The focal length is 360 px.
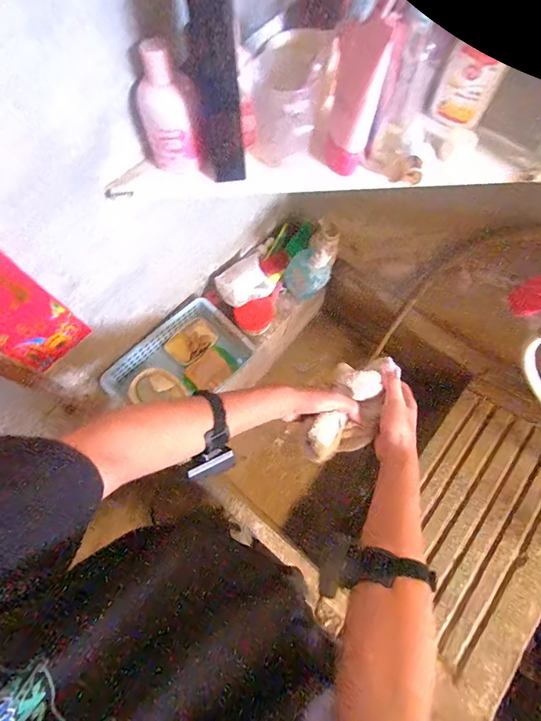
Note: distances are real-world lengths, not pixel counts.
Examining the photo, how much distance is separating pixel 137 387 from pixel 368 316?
0.549m

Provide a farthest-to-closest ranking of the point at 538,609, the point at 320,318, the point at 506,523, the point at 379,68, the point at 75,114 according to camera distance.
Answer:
1. the point at 320,318
2. the point at 506,523
3. the point at 538,609
4. the point at 75,114
5. the point at 379,68

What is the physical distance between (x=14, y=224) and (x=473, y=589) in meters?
0.839

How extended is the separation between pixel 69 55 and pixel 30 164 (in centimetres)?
10.2

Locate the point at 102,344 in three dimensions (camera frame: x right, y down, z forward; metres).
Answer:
(-0.297, -0.029, 0.642)

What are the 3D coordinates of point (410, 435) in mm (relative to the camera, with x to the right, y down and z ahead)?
(191, 101, 494)

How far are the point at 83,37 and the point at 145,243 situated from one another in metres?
0.243

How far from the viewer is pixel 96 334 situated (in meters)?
0.613

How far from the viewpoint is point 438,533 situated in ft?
2.196

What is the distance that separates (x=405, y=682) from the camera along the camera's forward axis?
0.324 m

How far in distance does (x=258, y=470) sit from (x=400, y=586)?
53.0 centimetres

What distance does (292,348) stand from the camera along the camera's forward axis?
101.0 cm

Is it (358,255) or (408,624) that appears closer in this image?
(408,624)

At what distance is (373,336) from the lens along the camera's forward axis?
88.8cm

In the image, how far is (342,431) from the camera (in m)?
0.544

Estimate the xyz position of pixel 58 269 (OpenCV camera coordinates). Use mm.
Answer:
(-269, -115, 461)

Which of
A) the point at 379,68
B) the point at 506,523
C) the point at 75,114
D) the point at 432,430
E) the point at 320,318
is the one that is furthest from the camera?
the point at 320,318

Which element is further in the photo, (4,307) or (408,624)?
(4,307)

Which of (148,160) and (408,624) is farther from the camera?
(148,160)

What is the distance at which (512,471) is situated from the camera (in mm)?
693

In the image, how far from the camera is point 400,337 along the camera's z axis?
0.864 m

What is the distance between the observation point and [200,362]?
745 millimetres

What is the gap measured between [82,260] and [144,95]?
211 mm
